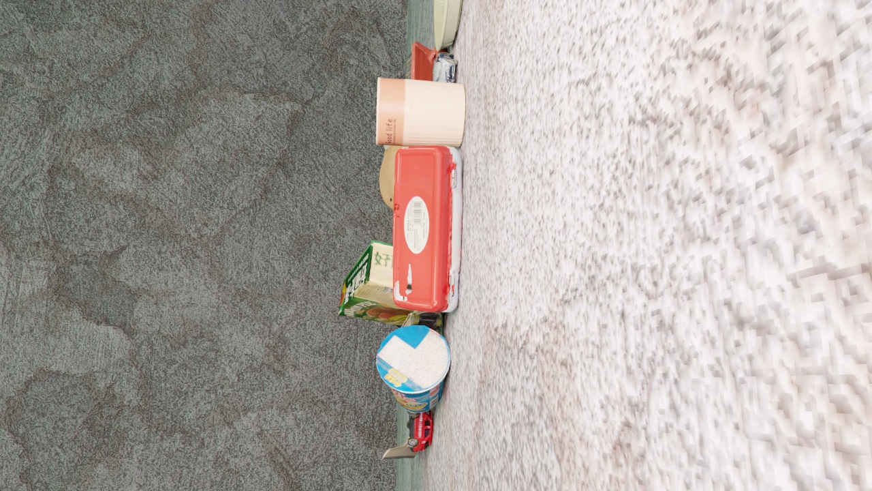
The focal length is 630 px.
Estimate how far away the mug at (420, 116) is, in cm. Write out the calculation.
Edges: (376, 112), (465, 112)
Actual size ≈ 11.2 cm
Size in the image = 465 − 376 = 89 px
Distance from the camera = focal length × actual size ÷ size in the image = 630 × 11.2 ÷ 89 = 79.3 cm
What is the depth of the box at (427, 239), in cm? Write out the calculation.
Edges: (427, 146), (427, 312)
Actual size ≈ 20.3 cm
Size in the image = 312 − 146 = 166 px
Distance from the camera = focal length × actual size ÷ size in the image = 630 × 20.3 ÷ 166 = 77.0 cm
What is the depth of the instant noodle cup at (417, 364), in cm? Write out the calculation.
Edges: (413, 325), (413, 414)
Actual size ≈ 12.4 cm
Size in the image = 414 − 325 = 89 px
Distance from the camera = focal length × actual size ÷ size in the image = 630 × 12.4 ÷ 89 = 87.8 cm
